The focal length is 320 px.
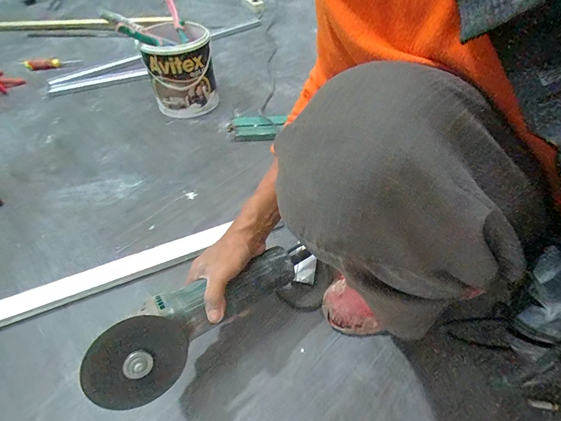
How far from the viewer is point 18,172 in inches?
29.40

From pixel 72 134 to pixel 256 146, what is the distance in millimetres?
493

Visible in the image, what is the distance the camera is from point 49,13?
134.3cm

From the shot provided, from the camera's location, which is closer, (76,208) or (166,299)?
(166,299)

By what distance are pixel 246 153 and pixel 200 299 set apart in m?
0.468

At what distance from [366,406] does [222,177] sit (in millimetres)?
517

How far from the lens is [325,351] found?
1.557ft

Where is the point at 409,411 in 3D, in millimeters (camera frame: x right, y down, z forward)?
(172, 267, 420)

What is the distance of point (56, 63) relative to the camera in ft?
3.714

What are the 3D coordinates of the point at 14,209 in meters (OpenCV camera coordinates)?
(-0.566, -0.003, 0.671)

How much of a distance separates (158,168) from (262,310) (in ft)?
1.494

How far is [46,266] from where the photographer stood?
595 millimetres

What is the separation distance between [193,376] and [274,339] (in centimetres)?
12.5

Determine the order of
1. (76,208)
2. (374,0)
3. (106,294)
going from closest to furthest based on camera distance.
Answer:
(374,0) < (106,294) < (76,208)

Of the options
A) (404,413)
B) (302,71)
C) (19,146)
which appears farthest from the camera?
(302,71)

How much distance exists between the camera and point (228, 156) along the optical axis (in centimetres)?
77.7

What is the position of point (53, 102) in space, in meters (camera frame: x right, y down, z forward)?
(-0.700, -0.333, 0.974)

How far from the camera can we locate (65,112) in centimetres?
94.7

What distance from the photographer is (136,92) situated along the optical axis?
97.4 centimetres

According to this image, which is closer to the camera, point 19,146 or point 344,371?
point 344,371

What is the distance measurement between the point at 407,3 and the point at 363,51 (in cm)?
4.0

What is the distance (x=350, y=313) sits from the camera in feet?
1.553

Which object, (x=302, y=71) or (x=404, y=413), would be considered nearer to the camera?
(x=404, y=413)
